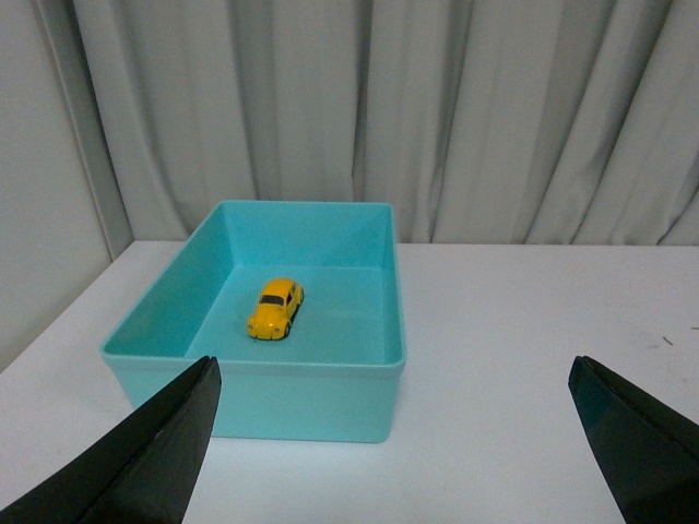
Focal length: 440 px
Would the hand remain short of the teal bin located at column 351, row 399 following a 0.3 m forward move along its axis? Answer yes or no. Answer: No.
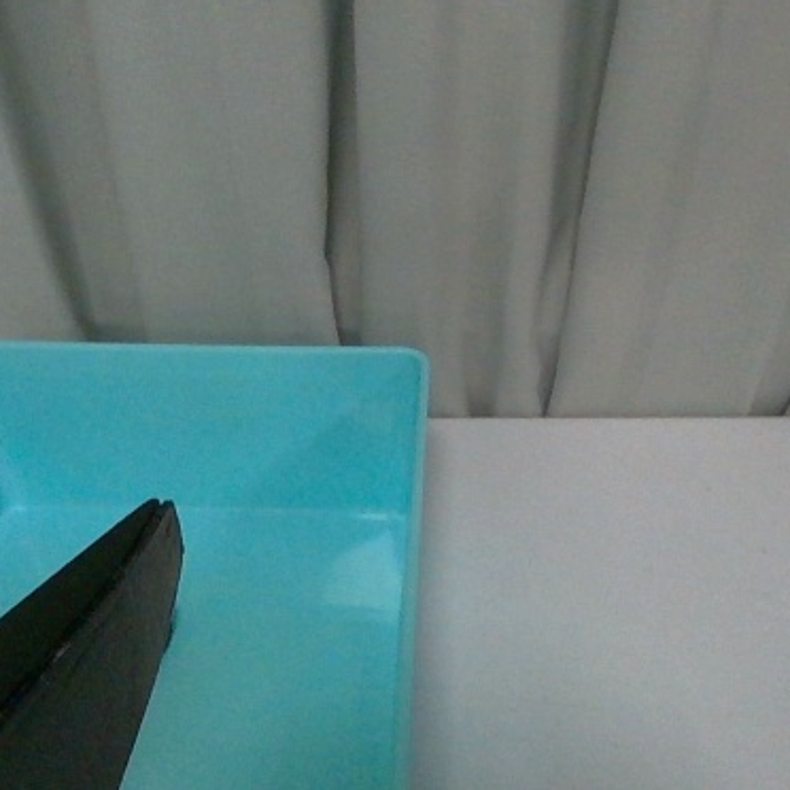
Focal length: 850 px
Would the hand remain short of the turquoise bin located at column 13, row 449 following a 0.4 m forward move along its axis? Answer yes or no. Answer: No.
